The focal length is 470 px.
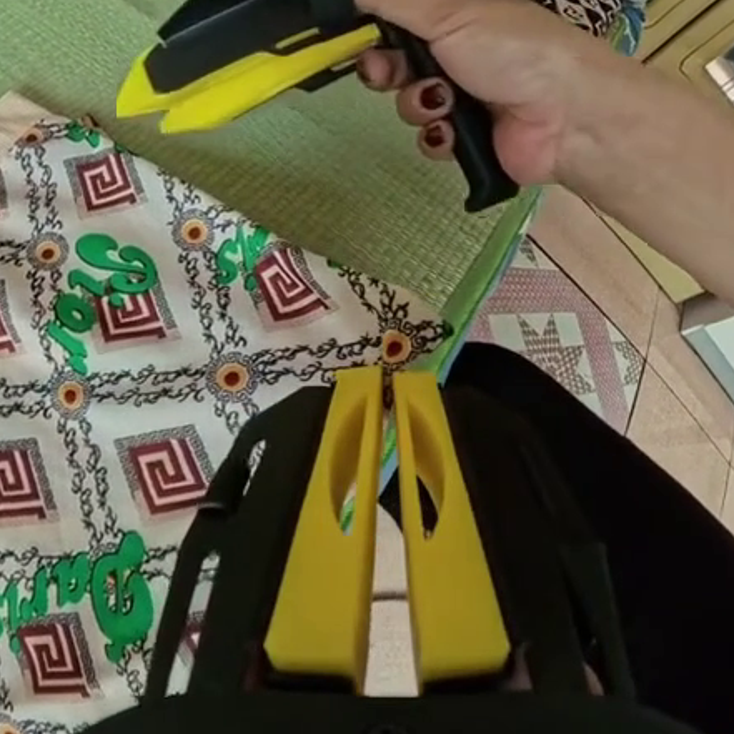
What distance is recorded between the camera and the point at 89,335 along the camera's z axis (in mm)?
260

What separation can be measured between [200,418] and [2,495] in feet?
0.428

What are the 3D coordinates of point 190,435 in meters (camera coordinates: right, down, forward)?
(-0.103, 0.039, 0.261)

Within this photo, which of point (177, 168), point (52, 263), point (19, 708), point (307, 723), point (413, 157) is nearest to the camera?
point (307, 723)

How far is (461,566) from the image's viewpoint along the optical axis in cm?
7.3

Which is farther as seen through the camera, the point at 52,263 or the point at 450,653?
the point at 52,263

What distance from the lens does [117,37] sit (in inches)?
13.19

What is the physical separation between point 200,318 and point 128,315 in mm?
46

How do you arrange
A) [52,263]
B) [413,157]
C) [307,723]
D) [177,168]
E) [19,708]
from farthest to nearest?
[413,157] → [177,168] → [52,263] → [19,708] → [307,723]

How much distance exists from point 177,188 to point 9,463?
0.680 feet

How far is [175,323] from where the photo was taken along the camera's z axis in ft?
0.910

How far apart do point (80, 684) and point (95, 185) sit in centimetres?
31.1

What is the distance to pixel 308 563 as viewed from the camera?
0.242ft

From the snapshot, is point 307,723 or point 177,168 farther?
point 177,168

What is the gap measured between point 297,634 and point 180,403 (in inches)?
8.87

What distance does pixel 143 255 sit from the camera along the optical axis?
0.282 m

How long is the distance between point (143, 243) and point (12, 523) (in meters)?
0.190

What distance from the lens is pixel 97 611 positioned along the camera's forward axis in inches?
8.44

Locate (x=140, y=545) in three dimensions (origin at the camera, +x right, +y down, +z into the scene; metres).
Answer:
(-0.128, 0.098, 0.235)

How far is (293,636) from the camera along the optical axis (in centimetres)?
6.3

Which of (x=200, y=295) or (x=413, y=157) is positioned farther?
(x=413, y=157)

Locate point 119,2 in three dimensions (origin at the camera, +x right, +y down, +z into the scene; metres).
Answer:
(-0.248, -0.360, 0.345)

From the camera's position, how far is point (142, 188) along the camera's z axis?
29.2 cm
